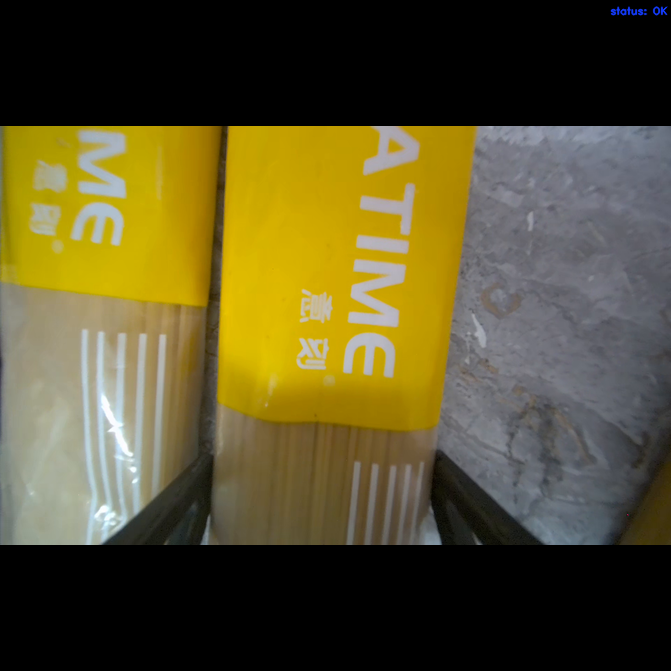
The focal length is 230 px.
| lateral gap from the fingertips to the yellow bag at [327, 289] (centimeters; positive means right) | 0.3 |
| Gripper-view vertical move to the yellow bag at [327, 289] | up |
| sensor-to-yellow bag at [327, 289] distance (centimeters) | 6.9 |
